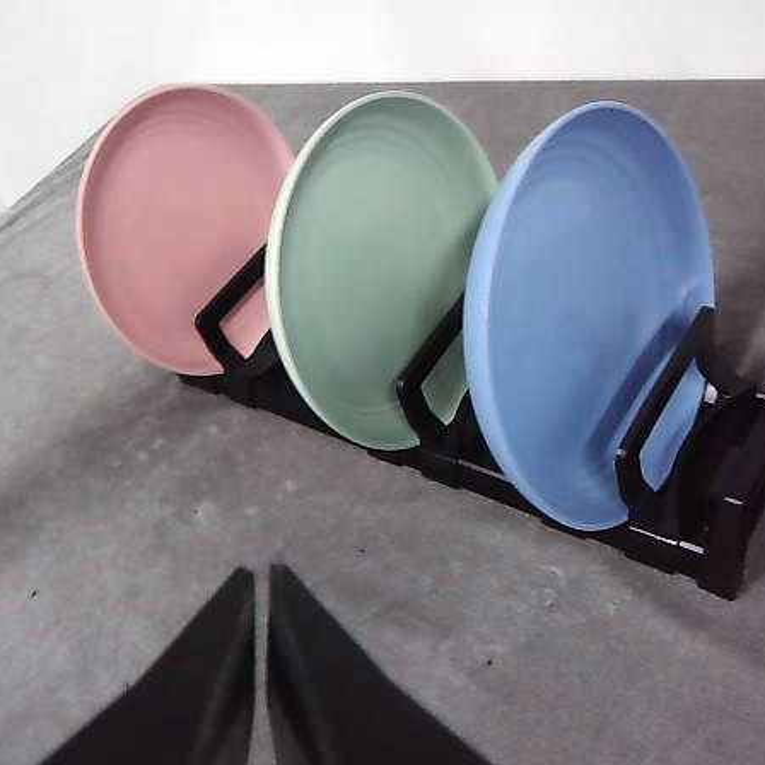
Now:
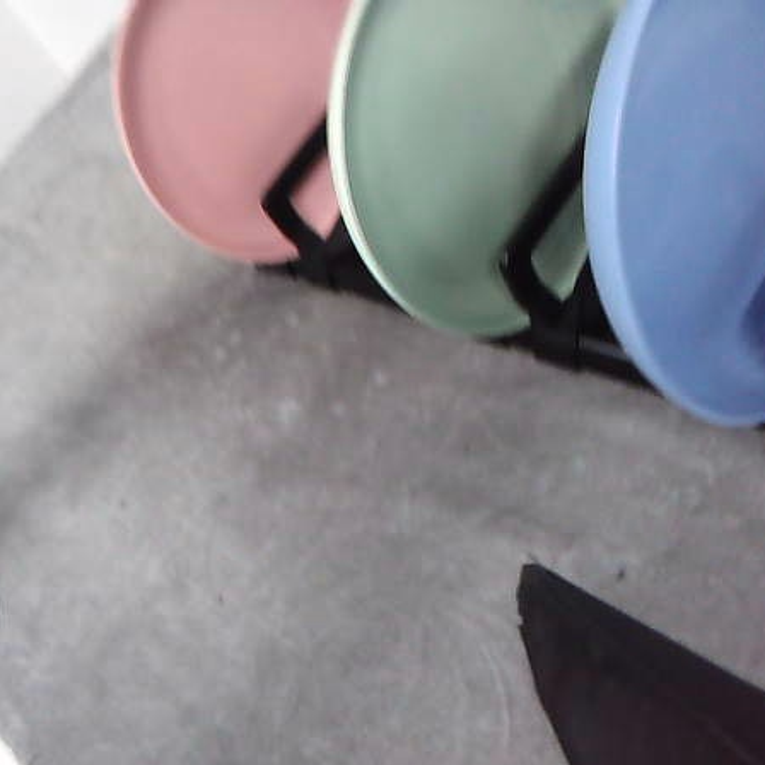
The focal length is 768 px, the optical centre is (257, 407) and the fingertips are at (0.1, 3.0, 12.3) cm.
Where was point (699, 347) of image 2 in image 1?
[553, 464]
